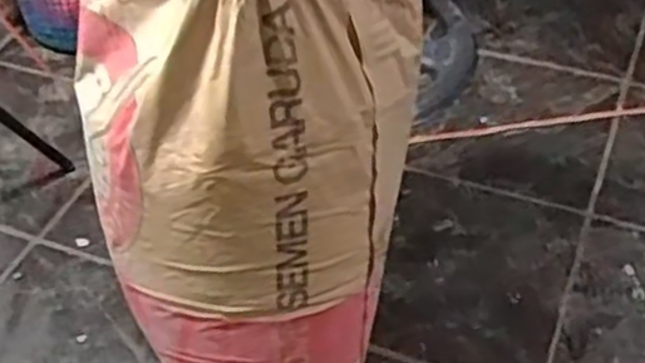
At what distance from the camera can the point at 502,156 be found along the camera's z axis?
115.9cm

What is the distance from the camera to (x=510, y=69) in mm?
1327

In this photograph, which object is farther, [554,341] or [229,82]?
[554,341]

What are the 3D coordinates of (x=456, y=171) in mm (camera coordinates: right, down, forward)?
(171, -11, 1138)

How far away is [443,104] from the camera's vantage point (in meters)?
1.244

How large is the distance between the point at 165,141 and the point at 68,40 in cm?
69.2

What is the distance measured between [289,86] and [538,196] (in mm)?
550

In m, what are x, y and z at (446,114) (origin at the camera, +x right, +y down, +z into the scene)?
(0.169, -0.089, 1.223)

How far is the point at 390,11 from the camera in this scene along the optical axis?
731 millimetres

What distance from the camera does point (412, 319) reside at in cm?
94.7

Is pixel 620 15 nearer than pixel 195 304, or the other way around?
pixel 195 304

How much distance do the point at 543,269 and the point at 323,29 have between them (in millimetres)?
480

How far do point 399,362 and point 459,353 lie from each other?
0.225 feet

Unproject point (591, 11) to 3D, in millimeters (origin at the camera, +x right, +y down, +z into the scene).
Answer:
(427, -266, 1448)

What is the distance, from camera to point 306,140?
68.5 cm

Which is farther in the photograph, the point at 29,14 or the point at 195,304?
the point at 29,14

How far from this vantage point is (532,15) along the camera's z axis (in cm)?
143.7

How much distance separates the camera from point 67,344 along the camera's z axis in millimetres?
908

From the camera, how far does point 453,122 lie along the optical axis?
1211mm

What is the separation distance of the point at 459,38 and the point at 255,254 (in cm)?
75.2

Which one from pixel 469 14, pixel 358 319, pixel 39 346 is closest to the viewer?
pixel 358 319

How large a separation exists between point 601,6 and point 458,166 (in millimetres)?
490

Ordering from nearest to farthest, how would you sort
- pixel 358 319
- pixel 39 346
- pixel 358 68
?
pixel 358 68
pixel 358 319
pixel 39 346
